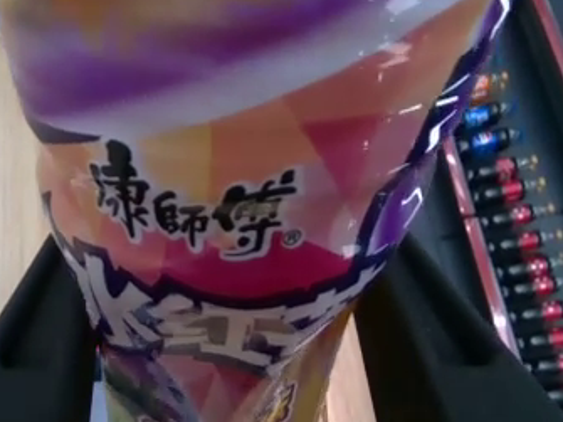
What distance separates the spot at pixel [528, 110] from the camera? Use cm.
It's 246.9cm away.

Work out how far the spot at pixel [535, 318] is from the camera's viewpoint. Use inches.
I'd estimate 87.2in.

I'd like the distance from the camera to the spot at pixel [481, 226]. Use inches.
92.0in from the camera.

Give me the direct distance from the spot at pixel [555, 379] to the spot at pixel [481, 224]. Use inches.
Best guess: 24.3in.

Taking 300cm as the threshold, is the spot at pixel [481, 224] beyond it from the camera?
no

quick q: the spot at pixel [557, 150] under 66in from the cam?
no

